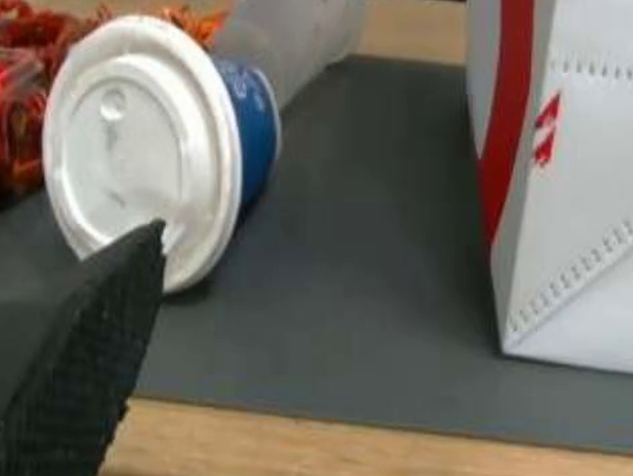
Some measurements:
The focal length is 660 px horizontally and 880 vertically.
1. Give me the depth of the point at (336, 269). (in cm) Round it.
32
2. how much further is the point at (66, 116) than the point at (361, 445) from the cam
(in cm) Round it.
5
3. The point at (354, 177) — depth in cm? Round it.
40
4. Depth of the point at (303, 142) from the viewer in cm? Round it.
44
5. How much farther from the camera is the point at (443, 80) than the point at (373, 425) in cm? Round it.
30
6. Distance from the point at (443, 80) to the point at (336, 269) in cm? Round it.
27
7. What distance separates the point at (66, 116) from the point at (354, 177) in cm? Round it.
17
